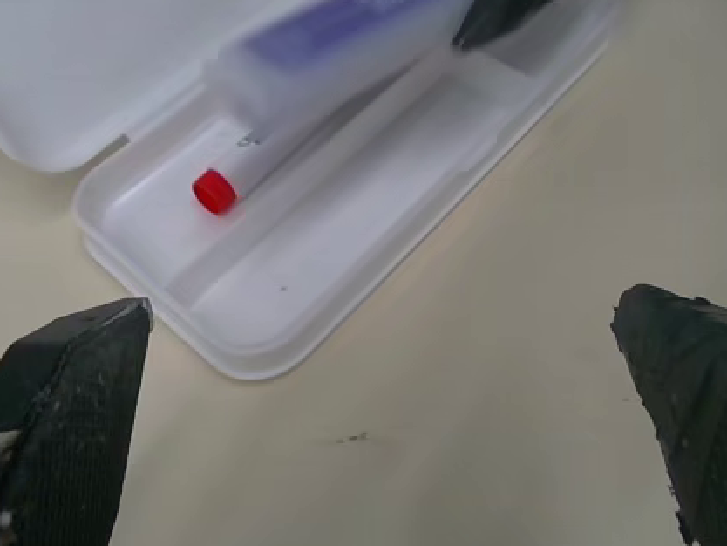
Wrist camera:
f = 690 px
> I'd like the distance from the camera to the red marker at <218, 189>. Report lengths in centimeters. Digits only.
20.9
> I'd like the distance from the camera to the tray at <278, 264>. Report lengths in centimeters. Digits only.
20.7
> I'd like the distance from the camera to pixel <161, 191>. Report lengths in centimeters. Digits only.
22.0
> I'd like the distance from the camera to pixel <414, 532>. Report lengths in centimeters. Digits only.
16.8
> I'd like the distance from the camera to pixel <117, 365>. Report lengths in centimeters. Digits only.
8.6
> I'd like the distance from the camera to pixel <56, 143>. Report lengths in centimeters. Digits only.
20.3
